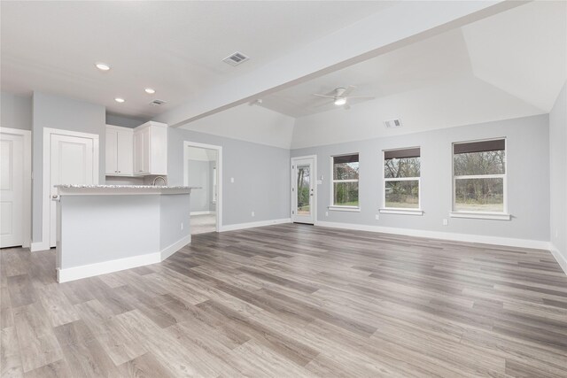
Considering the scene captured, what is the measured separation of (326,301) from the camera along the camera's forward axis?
244cm

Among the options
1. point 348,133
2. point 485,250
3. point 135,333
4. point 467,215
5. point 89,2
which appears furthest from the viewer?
point 348,133

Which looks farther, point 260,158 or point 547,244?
point 260,158

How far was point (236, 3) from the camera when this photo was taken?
2.38m

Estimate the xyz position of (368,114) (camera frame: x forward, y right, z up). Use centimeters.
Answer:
(599, 194, 170)

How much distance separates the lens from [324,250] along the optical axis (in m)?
4.43

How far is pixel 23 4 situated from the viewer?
7.82ft

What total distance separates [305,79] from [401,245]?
137 inches

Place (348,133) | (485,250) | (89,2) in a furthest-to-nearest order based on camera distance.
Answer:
(348,133), (485,250), (89,2)

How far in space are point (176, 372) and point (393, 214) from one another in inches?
224

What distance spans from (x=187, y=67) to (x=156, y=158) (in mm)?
2330

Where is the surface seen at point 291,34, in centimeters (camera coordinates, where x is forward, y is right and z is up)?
(284, 8, 167)

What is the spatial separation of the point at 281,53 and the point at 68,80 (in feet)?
10.9

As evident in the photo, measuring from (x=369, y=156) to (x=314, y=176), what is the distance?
1751 mm

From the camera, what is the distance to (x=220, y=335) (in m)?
1.87

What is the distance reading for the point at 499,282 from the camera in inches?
114

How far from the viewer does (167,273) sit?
3201 millimetres

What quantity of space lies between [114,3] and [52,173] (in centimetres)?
363

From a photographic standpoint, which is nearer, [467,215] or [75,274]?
[75,274]

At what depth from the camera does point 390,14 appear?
237cm

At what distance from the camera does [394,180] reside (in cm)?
625

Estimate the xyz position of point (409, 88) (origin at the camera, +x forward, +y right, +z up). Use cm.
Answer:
(488, 235, 186)

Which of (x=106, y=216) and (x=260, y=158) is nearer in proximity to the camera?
(x=106, y=216)
